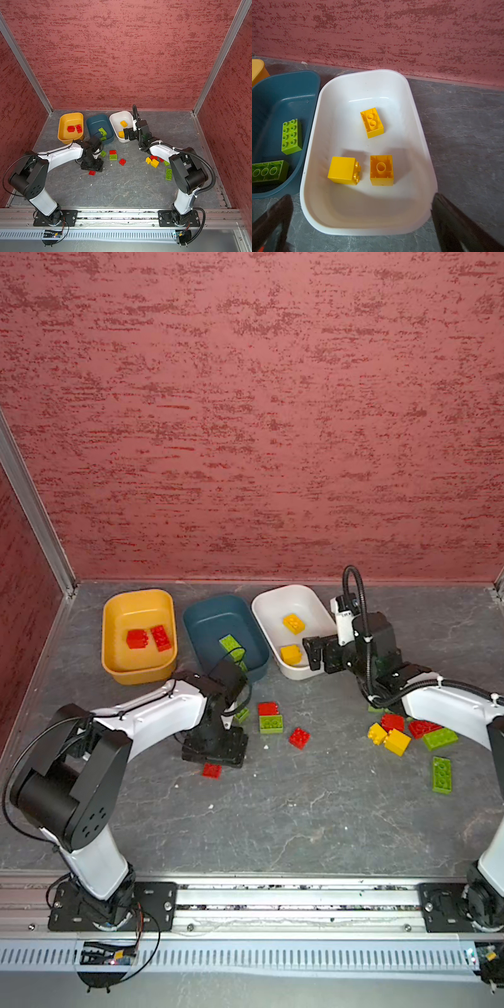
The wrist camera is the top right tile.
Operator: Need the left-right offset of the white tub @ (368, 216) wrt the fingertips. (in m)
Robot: right: 0.013m
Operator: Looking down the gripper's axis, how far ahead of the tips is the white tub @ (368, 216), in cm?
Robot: about 6.2cm
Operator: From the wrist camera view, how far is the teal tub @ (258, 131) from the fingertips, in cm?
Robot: about 31.3cm
